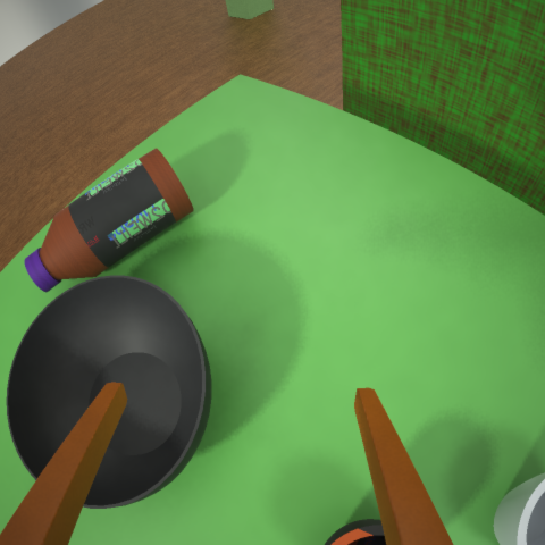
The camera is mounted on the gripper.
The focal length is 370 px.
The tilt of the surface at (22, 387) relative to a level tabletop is 81°.
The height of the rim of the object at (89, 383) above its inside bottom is 4.6 centimetres.
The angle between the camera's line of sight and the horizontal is 59°.
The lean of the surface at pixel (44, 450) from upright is 23°.
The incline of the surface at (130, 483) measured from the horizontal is 49°.
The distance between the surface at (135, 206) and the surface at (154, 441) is 14.5 centimetres.
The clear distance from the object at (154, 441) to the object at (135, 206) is 2.9 centimetres.
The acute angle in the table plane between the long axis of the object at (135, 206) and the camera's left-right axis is 35°.
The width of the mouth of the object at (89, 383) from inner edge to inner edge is 12.0 centimetres.
